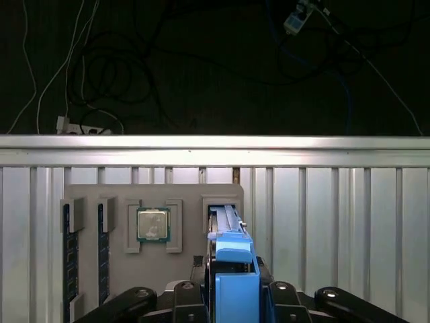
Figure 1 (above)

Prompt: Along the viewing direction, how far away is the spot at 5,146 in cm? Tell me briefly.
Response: Somewhere near 31.0 cm.

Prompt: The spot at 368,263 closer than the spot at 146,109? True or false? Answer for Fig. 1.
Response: true

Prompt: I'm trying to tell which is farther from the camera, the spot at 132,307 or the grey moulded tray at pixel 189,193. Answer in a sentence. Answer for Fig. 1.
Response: It would be the grey moulded tray at pixel 189,193.

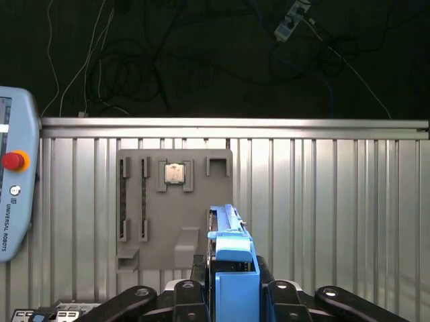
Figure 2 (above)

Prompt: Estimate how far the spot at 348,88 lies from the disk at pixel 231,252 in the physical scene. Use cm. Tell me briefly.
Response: Around 145.5 cm, point to point.

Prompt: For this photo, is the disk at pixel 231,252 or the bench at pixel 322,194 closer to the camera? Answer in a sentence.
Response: The disk sits closer.

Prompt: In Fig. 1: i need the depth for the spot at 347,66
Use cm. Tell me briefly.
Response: Approximately 116.2 cm.

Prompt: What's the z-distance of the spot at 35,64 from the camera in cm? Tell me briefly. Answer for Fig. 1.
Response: Roughly 114.7 cm from the viewpoint.

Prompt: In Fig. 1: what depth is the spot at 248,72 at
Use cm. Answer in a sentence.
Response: It's roughly 115.1 cm from the lens.

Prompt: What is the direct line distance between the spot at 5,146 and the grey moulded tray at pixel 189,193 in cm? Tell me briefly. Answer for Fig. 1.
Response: 22.4 cm or so.

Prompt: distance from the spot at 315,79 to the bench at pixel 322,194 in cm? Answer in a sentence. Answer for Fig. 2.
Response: It's about 102.3 cm.

